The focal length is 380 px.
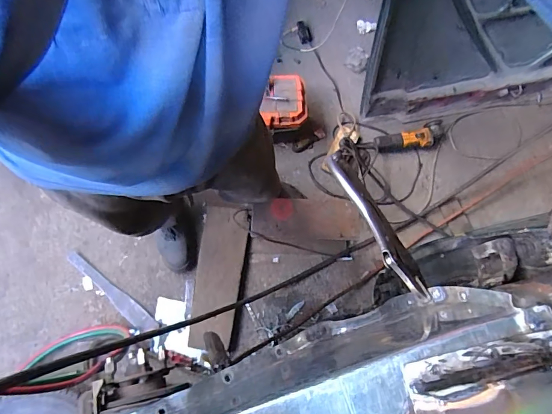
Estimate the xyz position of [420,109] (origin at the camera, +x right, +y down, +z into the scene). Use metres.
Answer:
(0.563, -0.379, 1.496)

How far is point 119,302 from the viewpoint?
1.336 metres

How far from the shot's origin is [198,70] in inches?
13.08

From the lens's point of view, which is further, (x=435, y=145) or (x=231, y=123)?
(x=435, y=145)

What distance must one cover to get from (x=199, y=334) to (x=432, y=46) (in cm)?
124.7

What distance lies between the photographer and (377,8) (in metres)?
1.661

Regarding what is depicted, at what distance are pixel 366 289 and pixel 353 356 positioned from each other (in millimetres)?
990

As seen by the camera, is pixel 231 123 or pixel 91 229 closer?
pixel 231 123

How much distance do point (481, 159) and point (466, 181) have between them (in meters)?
0.120

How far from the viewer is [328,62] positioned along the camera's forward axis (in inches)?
64.68

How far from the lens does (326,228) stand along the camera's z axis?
114.3 cm

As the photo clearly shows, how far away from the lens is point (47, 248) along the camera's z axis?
142.4 cm

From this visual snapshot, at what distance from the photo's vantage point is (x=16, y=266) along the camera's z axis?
1.402 m

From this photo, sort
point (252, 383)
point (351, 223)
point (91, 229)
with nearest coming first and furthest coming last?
point (252, 383), point (351, 223), point (91, 229)

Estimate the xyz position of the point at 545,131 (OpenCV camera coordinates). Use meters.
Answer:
(1.059, -0.296, 1.503)

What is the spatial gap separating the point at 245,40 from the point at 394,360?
0.954 ft

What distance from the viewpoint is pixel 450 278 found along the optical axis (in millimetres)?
560

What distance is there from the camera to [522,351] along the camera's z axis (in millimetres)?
305

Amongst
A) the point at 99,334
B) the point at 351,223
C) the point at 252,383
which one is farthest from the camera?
the point at 99,334

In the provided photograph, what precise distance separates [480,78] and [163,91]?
1.482 meters

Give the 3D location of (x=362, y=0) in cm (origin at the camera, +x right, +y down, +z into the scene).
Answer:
(38.0, -90.1, 167.5)

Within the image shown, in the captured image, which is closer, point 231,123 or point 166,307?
point 231,123

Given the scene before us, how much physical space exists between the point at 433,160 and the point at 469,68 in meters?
0.354
